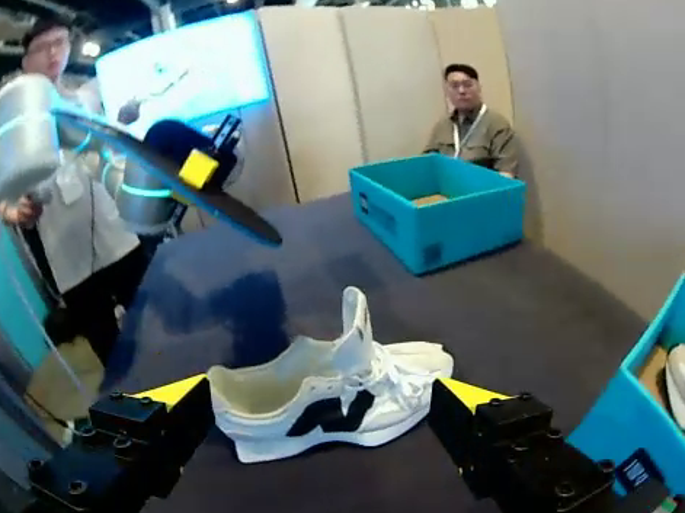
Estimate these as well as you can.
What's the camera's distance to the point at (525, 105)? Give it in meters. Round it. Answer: approximately 1.24 m
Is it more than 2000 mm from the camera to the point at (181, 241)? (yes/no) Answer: no
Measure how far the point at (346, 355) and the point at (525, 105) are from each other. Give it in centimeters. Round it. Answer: approximately 162 cm
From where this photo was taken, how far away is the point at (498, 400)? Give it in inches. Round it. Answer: approximately 3 in
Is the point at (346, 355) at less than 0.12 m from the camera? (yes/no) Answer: no
